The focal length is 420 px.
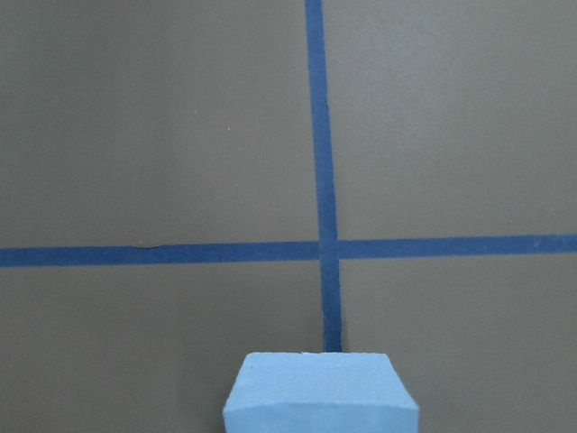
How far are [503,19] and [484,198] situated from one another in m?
0.107

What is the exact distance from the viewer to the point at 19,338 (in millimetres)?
211

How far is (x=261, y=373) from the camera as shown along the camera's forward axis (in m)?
0.145

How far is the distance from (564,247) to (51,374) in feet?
0.889

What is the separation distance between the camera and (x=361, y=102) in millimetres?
232

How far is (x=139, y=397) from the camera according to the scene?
0.207m

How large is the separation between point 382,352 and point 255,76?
6.40 inches

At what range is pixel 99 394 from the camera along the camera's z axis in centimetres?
20.7

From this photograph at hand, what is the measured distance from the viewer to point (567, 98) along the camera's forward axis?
23.3 cm

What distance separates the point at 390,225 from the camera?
221 millimetres

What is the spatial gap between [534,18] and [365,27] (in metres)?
0.098

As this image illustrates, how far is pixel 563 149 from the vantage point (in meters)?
0.228

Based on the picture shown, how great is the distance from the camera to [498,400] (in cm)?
20.7

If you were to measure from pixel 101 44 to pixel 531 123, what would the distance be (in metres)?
0.245

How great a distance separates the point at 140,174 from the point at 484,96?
19.4cm

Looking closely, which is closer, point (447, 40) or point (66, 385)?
point (66, 385)

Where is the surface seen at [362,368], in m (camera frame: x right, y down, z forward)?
(0.027, 0.054, 0.150)

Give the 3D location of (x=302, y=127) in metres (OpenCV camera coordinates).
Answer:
(0.008, -0.050, 0.229)

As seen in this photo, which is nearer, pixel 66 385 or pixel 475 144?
pixel 66 385

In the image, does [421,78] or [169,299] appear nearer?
[169,299]

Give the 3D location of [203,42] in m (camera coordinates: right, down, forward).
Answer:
(-0.048, -0.100, 0.238)
